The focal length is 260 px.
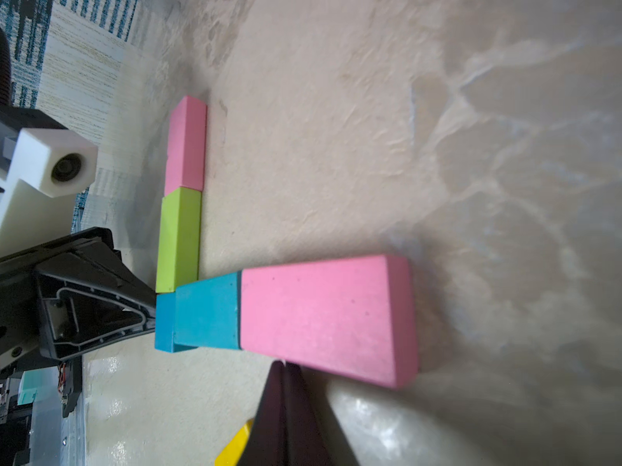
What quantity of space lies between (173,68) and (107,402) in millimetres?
316

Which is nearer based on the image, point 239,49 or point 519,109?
point 519,109

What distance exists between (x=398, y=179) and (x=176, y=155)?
146 millimetres

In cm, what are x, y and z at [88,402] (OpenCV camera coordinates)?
(-27.0, 19.2, 29.3)

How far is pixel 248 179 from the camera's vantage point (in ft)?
0.442

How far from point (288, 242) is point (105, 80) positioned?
61.6cm

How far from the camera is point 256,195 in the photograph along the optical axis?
12.9 centimetres

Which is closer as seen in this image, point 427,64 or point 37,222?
point 427,64

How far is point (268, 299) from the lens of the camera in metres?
0.091

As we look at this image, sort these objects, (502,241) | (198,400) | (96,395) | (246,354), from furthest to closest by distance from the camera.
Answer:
(96,395) > (198,400) > (246,354) > (502,241)

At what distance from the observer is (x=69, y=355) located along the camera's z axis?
0.529ft

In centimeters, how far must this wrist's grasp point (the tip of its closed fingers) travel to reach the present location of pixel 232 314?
3.2

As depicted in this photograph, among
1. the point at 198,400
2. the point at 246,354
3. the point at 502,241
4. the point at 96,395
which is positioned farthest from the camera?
the point at 96,395

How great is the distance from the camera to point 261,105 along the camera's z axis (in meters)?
0.135

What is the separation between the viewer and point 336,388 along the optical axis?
0.089 metres

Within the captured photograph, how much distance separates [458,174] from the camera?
0.073m

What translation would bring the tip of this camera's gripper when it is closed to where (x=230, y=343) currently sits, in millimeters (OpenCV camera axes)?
(-25, -8, 8)

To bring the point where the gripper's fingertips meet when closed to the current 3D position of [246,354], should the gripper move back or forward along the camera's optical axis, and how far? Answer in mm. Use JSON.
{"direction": "forward", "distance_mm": 25}

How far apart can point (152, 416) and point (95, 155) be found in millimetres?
172

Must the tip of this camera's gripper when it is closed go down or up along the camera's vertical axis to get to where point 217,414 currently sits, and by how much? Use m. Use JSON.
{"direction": "down", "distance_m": 0.036}

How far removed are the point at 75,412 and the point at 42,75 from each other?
0.532 metres

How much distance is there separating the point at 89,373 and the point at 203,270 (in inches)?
11.88

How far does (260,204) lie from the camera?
12.6 cm

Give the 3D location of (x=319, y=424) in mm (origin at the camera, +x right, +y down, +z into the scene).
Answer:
(3, 61, 91)

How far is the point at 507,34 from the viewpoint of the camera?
0.230 feet

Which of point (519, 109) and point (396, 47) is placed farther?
point (396, 47)

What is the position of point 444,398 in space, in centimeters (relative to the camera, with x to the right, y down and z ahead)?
(3.3, 3.9, 6.9)
